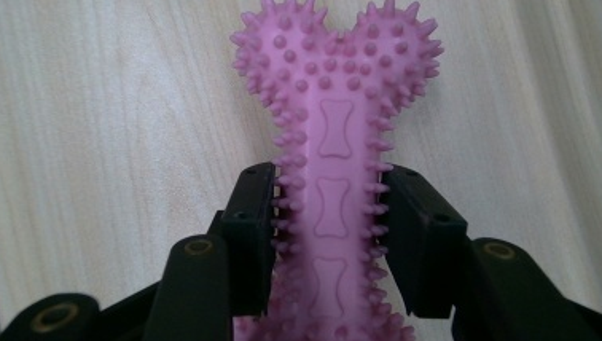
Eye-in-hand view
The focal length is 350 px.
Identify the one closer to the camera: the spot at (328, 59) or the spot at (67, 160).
spot at (328, 59)
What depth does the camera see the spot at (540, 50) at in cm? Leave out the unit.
12.3
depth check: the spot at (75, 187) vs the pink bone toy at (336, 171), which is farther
spot at (75, 187)
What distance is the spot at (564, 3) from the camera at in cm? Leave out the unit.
12.3
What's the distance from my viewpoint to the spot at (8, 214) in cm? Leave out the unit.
11.8
